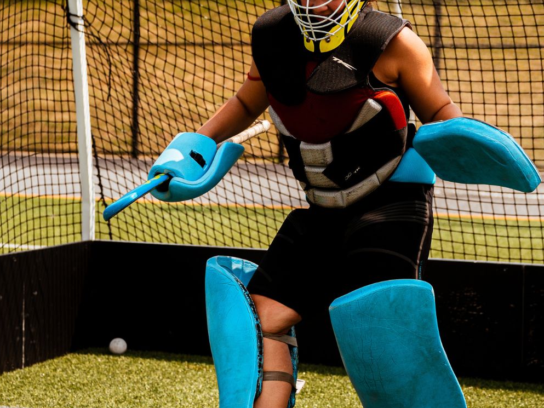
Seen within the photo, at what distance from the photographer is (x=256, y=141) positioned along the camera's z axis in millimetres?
23982

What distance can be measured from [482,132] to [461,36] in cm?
2086

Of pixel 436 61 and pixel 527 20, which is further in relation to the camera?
pixel 527 20

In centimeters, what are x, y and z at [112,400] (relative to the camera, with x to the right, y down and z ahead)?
(-69, 84, 779)

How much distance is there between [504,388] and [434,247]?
6.68 m

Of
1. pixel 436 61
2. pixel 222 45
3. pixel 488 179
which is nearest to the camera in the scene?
pixel 488 179

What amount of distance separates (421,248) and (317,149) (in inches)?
15.6

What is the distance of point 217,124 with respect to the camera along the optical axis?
5.52 meters

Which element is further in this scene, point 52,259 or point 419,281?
point 52,259

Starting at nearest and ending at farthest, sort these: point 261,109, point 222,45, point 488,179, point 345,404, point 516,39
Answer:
point 488,179, point 261,109, point 345,404, point 222,45, point 516,39

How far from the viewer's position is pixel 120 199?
4679 millimetres

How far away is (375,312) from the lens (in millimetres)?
4655

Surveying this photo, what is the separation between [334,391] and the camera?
807 centimetres

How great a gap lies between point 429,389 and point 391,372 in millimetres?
134

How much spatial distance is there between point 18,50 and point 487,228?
15773 millimetres

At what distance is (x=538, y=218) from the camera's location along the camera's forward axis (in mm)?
18627

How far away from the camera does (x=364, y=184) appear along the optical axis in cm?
498

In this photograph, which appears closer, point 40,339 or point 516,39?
point 40,339

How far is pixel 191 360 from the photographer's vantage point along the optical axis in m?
9.14

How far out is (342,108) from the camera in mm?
4837

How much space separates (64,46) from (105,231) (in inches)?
100

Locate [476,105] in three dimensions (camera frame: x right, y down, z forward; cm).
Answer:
(299, -144, 2645)

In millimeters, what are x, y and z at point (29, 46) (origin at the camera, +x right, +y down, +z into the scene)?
(-4054, -2642, 30407)
